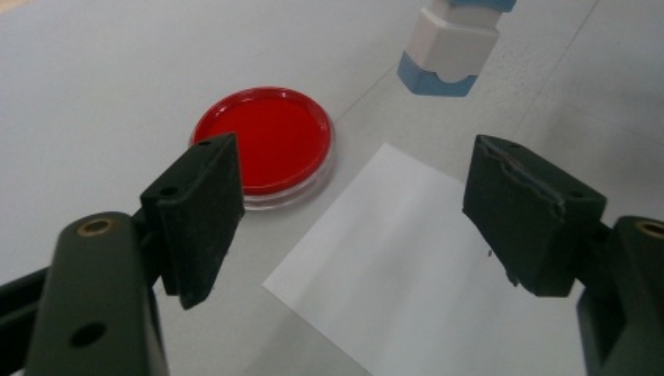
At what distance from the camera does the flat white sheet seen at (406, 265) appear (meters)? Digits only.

0.158

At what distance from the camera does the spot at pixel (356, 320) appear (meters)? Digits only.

0.144

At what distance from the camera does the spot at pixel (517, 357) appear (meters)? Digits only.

0.135

